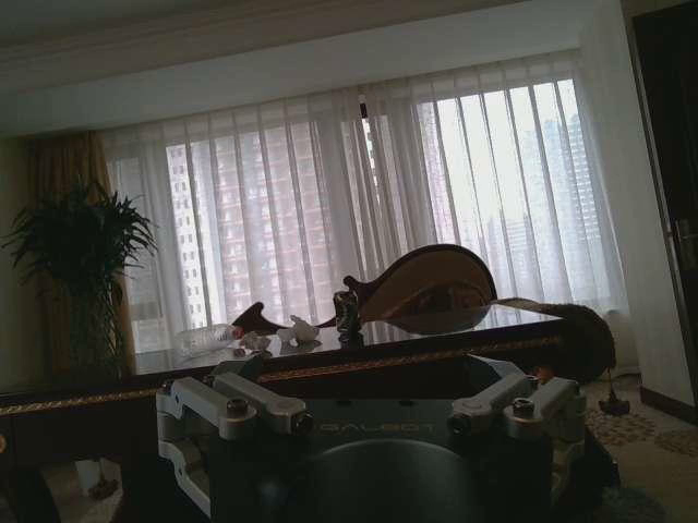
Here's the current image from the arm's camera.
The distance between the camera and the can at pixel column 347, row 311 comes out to 3 ft.
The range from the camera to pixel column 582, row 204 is 10 ft.
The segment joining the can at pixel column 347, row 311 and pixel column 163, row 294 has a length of 8 ft.
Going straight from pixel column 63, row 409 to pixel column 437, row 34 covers 8 ft.
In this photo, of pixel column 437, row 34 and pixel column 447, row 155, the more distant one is pixel column 447, row 155.
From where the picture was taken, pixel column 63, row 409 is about 3 ft away.
